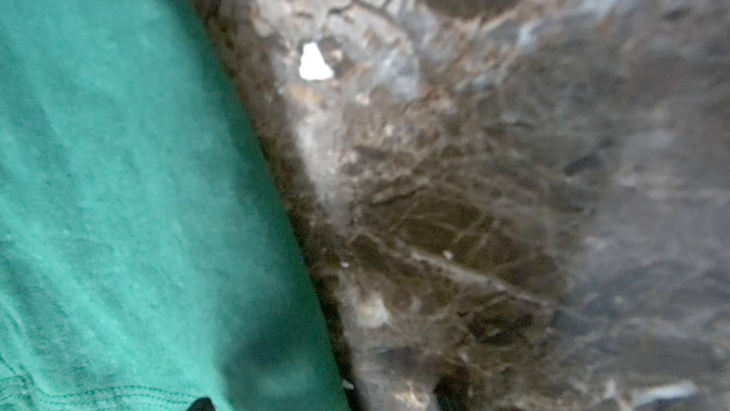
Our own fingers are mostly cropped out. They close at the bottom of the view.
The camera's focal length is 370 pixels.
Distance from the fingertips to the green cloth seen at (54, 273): 8.3 cm.
